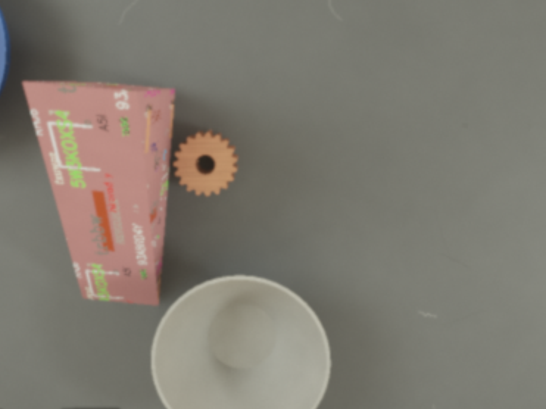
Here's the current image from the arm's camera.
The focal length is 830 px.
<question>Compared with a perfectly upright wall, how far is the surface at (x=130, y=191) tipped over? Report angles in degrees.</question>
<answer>Approximately 41°</answer>
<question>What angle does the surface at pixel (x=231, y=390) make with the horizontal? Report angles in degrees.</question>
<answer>Approximately 60°</answer>
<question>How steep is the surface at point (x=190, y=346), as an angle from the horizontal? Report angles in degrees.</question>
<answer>Approximately 60°</answer>
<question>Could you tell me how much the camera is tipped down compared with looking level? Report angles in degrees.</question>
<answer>Approximately 82°</answer>
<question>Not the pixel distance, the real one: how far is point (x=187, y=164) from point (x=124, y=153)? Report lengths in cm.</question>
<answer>Approximately 9.1 cm</answer>
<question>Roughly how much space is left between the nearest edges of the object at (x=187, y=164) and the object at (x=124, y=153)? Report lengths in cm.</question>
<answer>Approximately 0.5 cm</answer>
